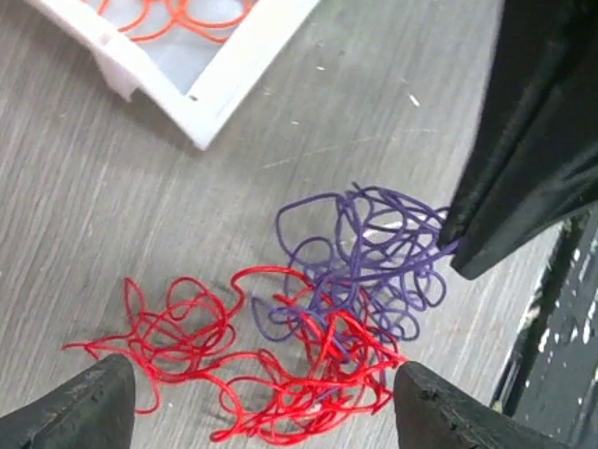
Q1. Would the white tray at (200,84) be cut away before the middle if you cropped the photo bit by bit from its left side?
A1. Yes.

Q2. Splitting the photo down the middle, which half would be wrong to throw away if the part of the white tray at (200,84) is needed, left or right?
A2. Left.

